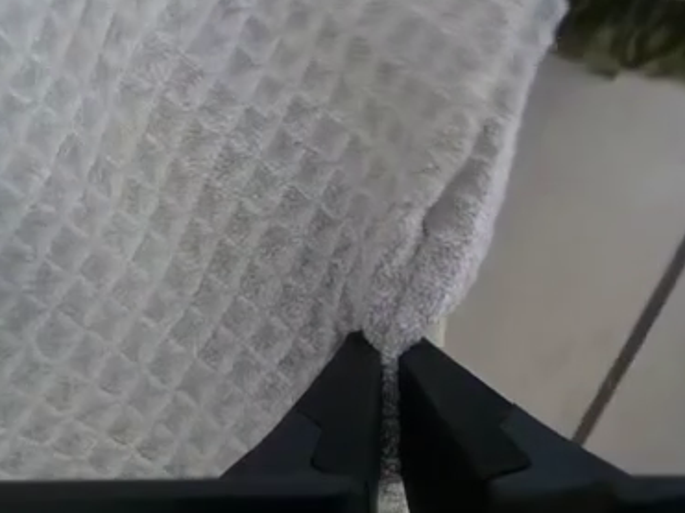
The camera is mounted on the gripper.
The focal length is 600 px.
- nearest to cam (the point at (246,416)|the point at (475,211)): point at (475,211)
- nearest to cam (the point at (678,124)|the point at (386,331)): point at (386,331)
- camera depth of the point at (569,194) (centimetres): 137.2
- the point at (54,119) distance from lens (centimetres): 12.3
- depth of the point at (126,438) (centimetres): 13.7
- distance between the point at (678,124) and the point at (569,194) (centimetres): 30.7
